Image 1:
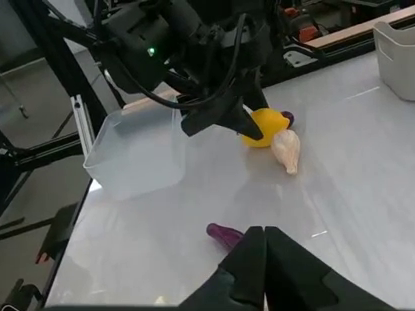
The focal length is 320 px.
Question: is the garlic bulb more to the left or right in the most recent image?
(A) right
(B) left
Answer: (A) right

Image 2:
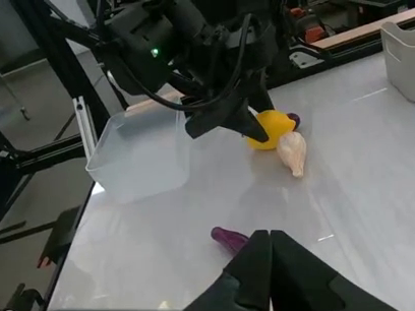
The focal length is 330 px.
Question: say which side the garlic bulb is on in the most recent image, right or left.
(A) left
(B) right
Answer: (B) right

